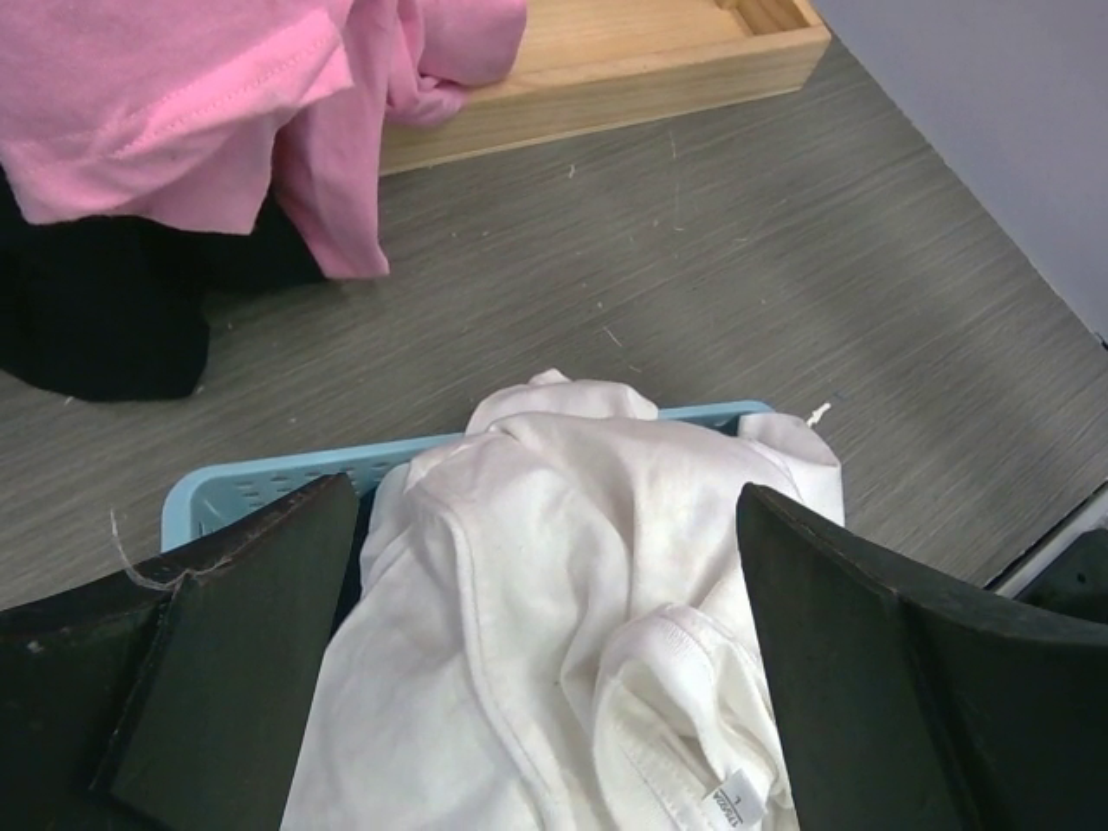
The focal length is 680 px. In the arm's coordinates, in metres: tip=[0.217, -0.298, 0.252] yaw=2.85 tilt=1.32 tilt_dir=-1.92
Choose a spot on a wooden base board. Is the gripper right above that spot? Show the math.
Wooden base board: pixel (601, 64)
Going straight down, the gripper lands at: (495, 566)
Offset right in the image ~ 0.073 m
Offset up in the image ~ 0.374 m
Image right, in the arm's axes = (cos(yaw), sin(yaw)) = (cos(2.85), sin(2.85)) = (-0.958, 0.287)
Image up, in the arm's axes = (-sin(yaw), cos(yaw)) = (-0.287, -0.958)
Move = offset right * image right + offset up * image up = 0.073 * (-0.958, 0.287) + 0.374 * (-0.287, -0.958) = (-0.177, -0.337) m
Goal = tip + move = (0.217, -0.298) + (-0.177, -0.337) = (0.040, -0.635) m
Length of the move = sqrt((-0.177)**2 + (-0.337)**2) = 0.381 m
Lined up (within 0.02 m)? 0.381 >= 0.02, so no
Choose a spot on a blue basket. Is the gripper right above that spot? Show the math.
Blue basket: pixel (213, 497)
Going straight down, the gripper lands at: (495, 566)
Offset right in the image ~ -0.113 m
Offset up in the image ~ 0.045 m
Image right, in the arm's axes = (cos(yaw), sin(yaw)) = (cos(2.85), sin(2.85)) = (-0.958, 0.287)
Image up, in the arm's axes = (-sin(yaw), cos(yaw)) = (-0.287, -0.958)
Move = offset right * image right + offset up * image up = -0.113 * (-0.958, 0.287) + 0.045 * (-0.287, -0.958) = (0.095, -0.076) m
Goal = tip + move = (0.217, -0.298) + (0.095, -0.076) = (0.312, -0.374) m
Length of the move = sqrt(0.095**2 + (-0.076)**2) = 0.122 m
Lined up (within 0.02 m)? 0.122 >= 0.02, so no
